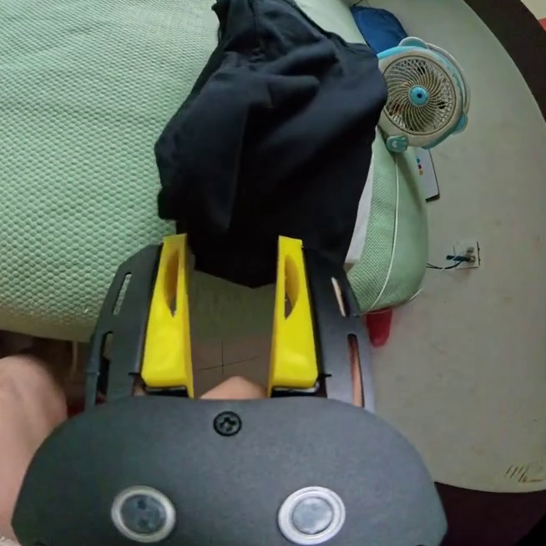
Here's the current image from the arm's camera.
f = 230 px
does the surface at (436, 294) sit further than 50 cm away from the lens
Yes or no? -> yes
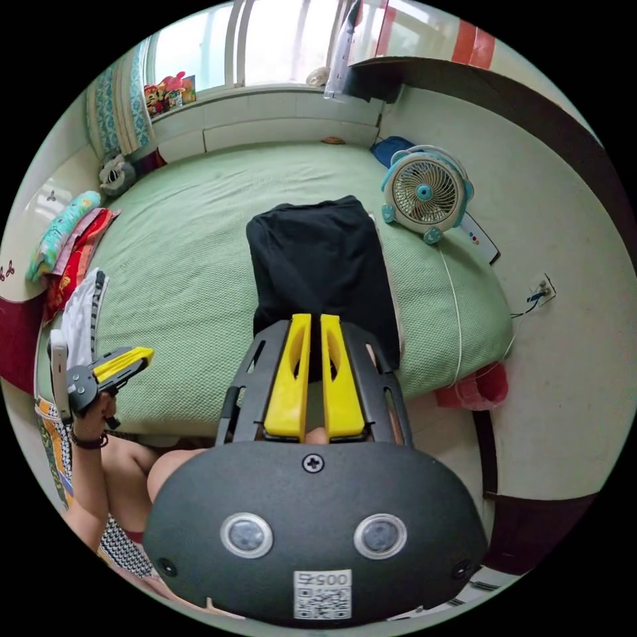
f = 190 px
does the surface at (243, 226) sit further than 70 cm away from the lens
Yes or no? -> no
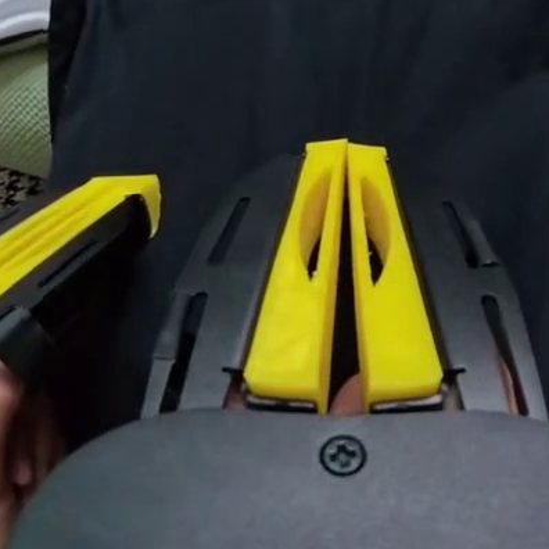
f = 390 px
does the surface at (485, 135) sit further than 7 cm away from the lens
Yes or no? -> yes
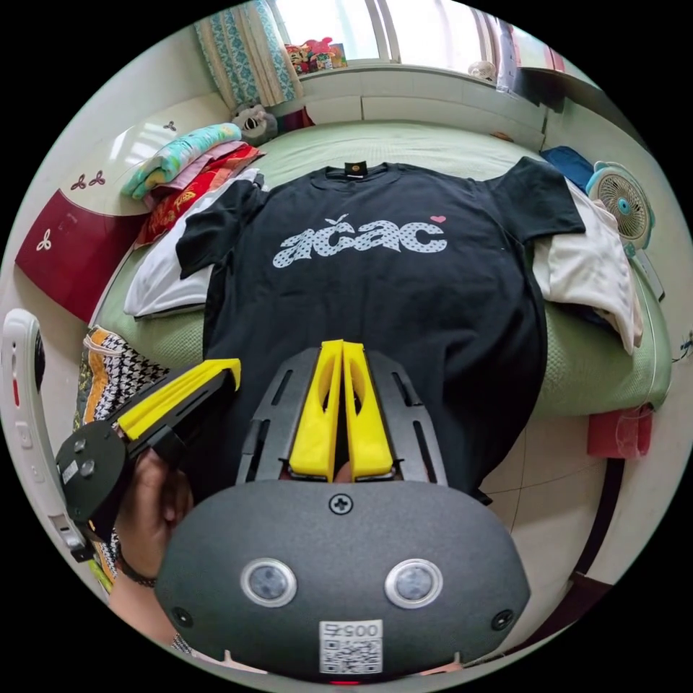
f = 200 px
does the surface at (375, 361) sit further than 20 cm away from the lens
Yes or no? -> no
